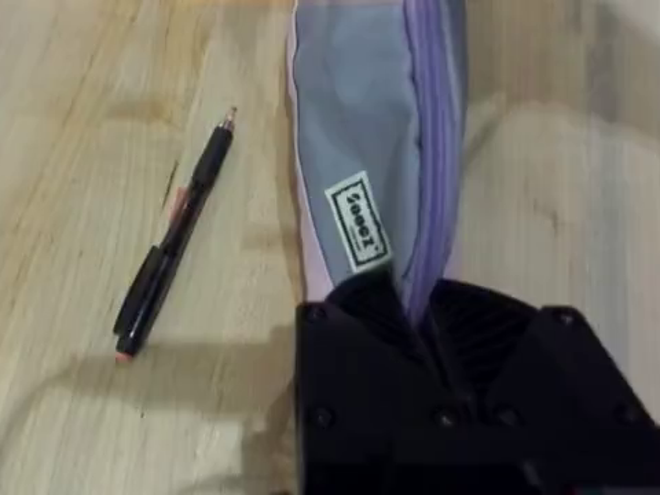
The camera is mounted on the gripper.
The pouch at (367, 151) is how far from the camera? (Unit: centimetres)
20.1 centimetres or so.

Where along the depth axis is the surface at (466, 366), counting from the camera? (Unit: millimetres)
The depth is 148 millimetres.

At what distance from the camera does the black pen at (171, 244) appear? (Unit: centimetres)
About 24.5 centimetres from the camera.

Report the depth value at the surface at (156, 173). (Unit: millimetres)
I'd say 262 millimetres.

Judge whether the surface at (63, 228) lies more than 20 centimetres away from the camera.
Yep

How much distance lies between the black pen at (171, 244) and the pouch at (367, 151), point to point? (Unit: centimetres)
Straight line: 11.0 centimetres.

